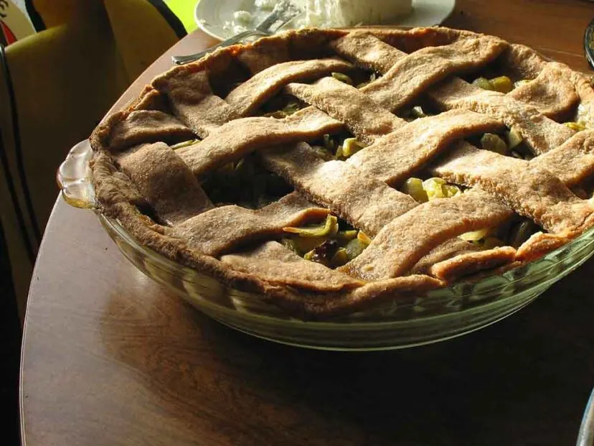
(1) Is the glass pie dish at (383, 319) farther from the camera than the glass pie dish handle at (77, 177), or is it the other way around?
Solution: The glass pie dish handle.
